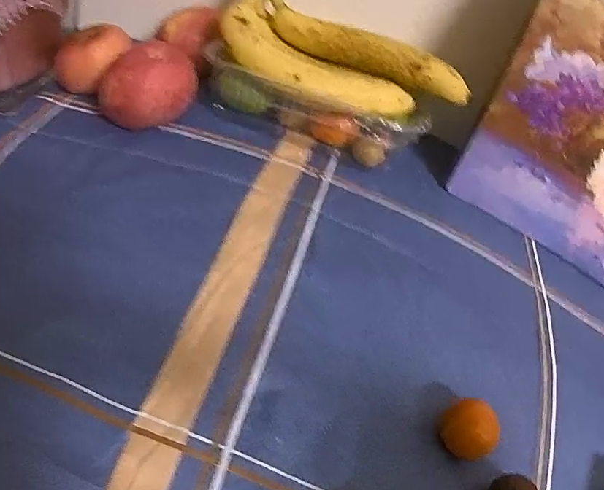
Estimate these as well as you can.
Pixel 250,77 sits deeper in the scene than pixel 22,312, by 0.133 m.
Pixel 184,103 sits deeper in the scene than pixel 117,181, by 0.046 m.
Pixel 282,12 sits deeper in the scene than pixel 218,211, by 0.065 m.
